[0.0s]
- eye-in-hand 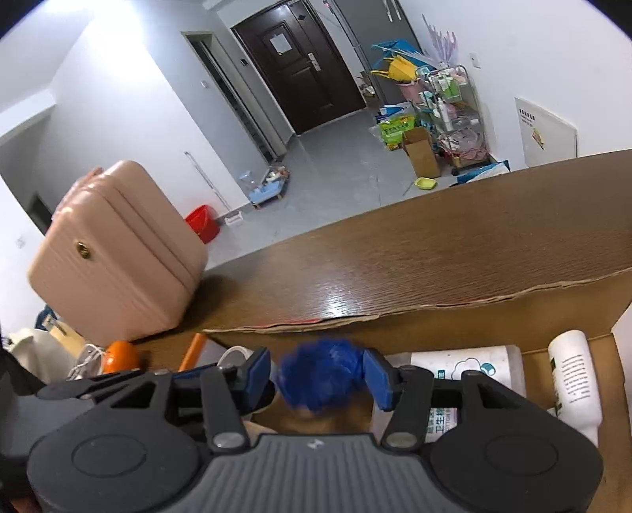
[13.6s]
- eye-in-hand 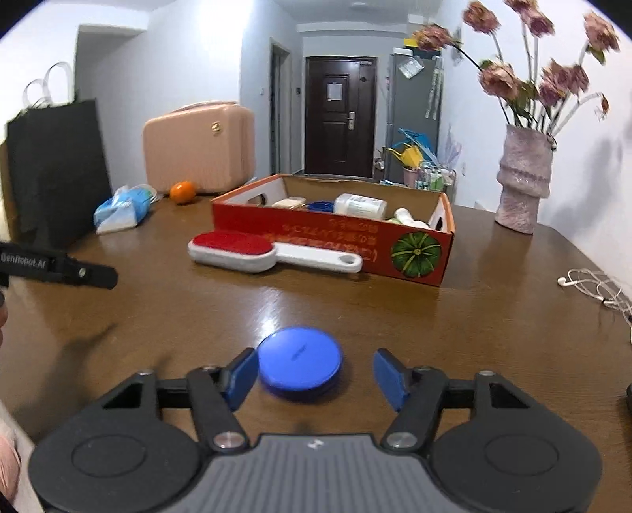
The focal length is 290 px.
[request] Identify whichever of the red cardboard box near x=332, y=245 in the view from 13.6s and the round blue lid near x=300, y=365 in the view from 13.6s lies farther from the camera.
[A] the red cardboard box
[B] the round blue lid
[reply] A
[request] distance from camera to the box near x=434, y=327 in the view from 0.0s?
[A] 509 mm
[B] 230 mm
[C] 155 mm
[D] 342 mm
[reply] C
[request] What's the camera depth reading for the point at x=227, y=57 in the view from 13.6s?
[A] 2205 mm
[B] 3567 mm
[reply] A
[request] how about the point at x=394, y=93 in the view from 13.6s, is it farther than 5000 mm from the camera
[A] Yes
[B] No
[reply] B
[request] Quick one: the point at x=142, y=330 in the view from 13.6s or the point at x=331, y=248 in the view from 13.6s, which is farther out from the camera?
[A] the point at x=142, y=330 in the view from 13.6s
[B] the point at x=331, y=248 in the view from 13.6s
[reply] B
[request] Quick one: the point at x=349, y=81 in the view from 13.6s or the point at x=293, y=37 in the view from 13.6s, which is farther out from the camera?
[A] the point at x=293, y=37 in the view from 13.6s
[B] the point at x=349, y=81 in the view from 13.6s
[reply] B
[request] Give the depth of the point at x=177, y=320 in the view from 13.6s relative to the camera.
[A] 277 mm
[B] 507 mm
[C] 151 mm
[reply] A
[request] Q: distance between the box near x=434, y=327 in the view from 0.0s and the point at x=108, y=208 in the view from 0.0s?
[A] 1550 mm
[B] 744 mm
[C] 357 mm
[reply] C
